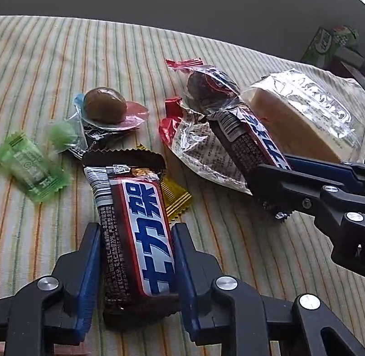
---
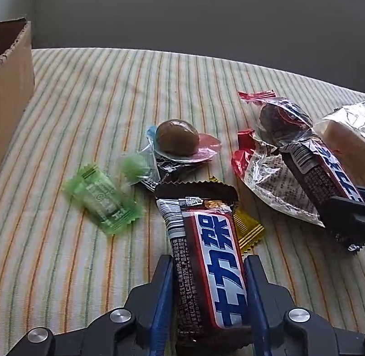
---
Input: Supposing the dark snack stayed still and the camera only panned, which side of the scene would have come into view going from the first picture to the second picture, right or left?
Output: Left
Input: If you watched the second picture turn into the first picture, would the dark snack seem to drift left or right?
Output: Left
